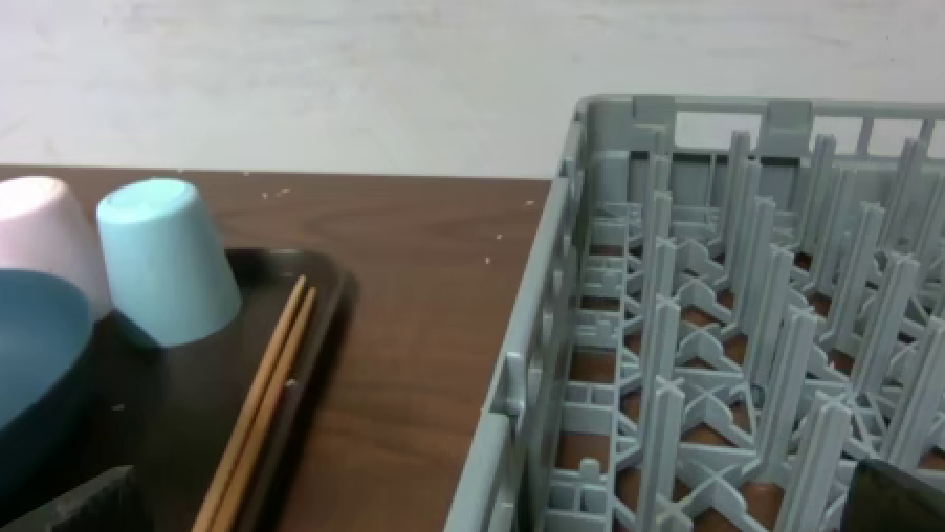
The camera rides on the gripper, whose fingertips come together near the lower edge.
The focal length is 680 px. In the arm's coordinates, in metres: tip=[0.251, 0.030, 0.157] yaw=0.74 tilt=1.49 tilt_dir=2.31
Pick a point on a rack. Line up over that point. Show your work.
Rack: pixel (778, 384)
Where the gripper would land: below the image
Offset right in the image ≈ 0.112 m
Offset up in the image ≈ 0.163 m
Image right, in the arm's axes = (cos(yaw), sin(yaw)) = (cos(0.74), sin(0.74)) = (0.738, 0.674)
Image up, in the arm's axes = (-sin(yaw), cos(yaw)) = (-0.674, 0.738)
Move = offset right · image right + offset up · image up = 0.112 · (0.738, 0.674) + 0.163 · (-0.674, 0.738) = (-0.027, 0.196) m
New position = tip + move = (0.251, 0.030) + (-0.027, 0.196) = (0.224, 0.226) m
Length of the move = √((-0.027)² + 0.196²) = 0.198 m
Lined up to begin with (within 0.02 m)? 0.198 ≥ 0.02, so no
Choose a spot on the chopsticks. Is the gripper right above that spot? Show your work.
Chopsticks: pixel (244, 455)
Where the gripper would land: below the image
Offset right in the image ≈ -0.129 m
Offset up in the image ≈ 0.172 m
Image right, in the arm's axes = (cos(yaw), sin(yaw)) = (cos(0.74), sin(0.74)) = (0.738, 0.674)
Image up, in the arm's axes = (-sin(yaw), cos(yaw)) = (-0.674, 0.738)
Move = offset right · image right + offset up · image up = -0.129 · (0.738, 0.674) + 0.172 · (-0.674, 0.738) = (-0.211, 0.040) m
New position = tip + move = (0.251, 0.030) + (-0.211, 0.040) = (0.040, 0.070) m
Length of the move = √((-0.211)² + 0.040²) = 0.215 m
Lined up (within 0.02 m)? 0.215 ≥ 0.02, so no
